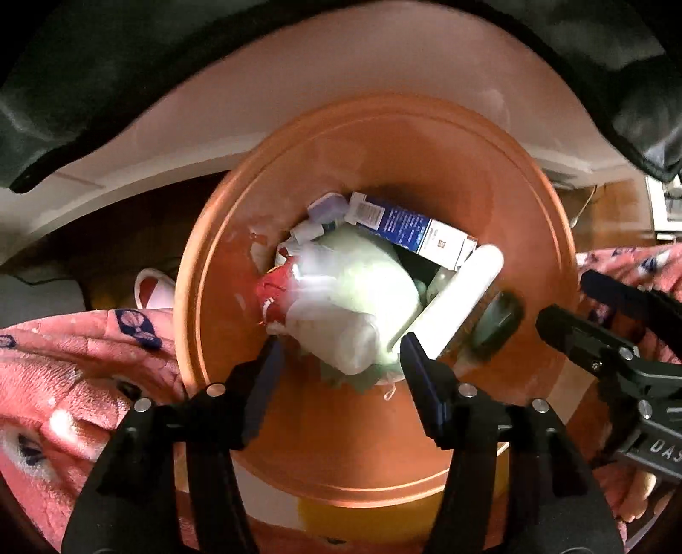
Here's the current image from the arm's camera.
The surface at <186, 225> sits 34.0 centimetres from the camera.
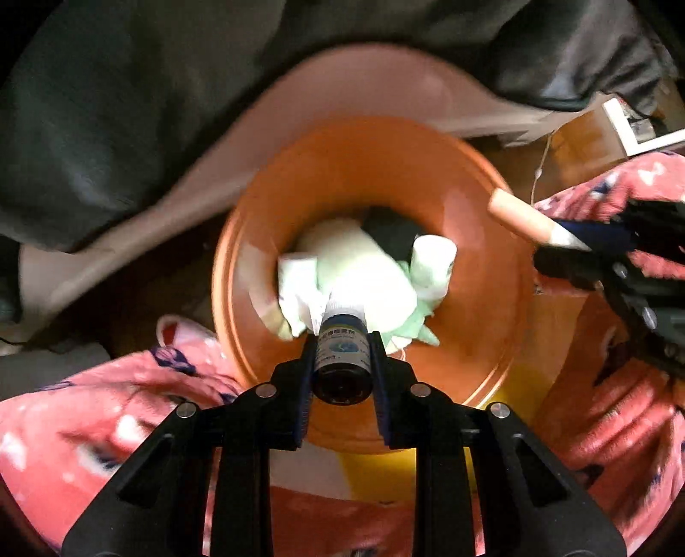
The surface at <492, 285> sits 22.6 centimetres from the camera.
